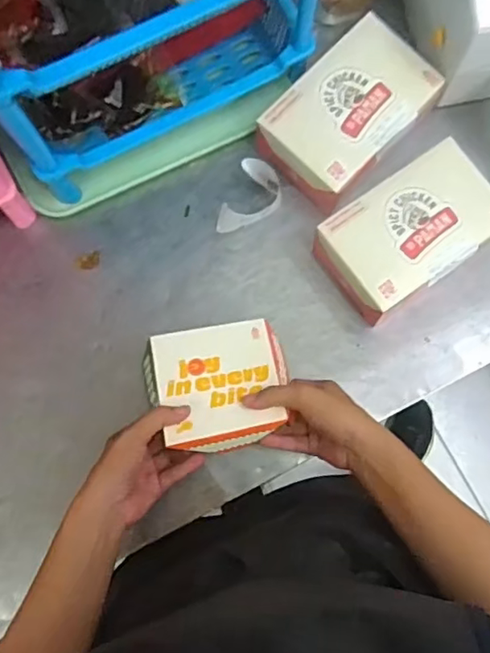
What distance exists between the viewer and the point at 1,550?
1.843ft

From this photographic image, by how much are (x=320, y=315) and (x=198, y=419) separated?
0.19m

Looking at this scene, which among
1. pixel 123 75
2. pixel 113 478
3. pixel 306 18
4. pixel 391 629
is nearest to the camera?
pixel 391 629

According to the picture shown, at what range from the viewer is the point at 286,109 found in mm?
619

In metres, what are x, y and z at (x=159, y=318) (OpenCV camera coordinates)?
(-0.088, -0.007, 0.643)

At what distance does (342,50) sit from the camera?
634mm

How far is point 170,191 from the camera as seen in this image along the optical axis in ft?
2.18

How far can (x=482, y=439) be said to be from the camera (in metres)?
1.33

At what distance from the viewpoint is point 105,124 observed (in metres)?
0.65

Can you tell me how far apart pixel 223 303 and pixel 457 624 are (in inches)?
18.18

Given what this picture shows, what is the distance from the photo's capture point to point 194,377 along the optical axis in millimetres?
547

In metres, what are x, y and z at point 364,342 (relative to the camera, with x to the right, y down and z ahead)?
(0.129, 0.018, 0.624)

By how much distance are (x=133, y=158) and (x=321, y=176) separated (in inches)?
7.97

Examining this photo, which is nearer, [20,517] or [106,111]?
[20,517]

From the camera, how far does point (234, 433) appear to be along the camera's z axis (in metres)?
0.52

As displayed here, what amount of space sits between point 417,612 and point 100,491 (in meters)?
0.31

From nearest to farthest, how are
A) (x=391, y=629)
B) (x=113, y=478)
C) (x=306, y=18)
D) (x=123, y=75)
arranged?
1. (x=391, y=629)
2. (x=113, y=478)
3. (x=306, y=18)
4. (x=123, y=75)

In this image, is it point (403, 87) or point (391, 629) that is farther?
point (403, 87)

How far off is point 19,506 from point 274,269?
1.139 ft

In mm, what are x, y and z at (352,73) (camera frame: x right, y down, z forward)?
(113, -258, 624)

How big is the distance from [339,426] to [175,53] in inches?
16.92

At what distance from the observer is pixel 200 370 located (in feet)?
1.81

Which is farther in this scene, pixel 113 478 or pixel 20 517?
pixel 20 517
